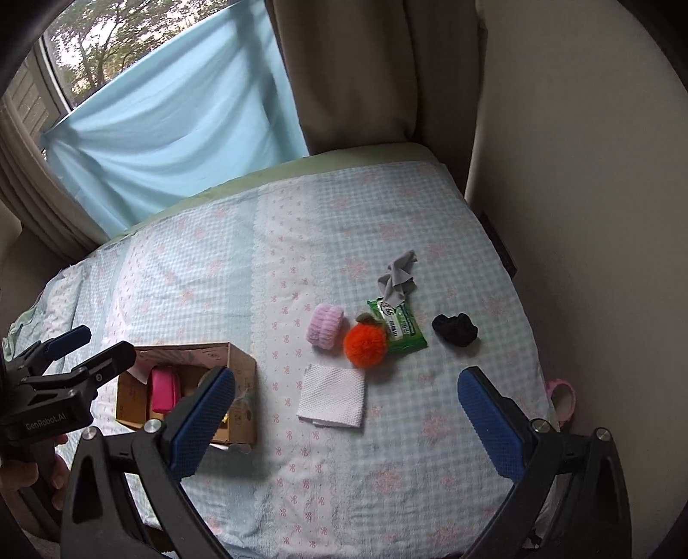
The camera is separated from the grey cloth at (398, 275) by 481 mm.
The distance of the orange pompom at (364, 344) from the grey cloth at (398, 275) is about 151 mm.
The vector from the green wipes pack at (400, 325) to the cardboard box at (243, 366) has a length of 286 mm.
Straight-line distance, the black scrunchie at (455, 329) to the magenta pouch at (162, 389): 586 mm.
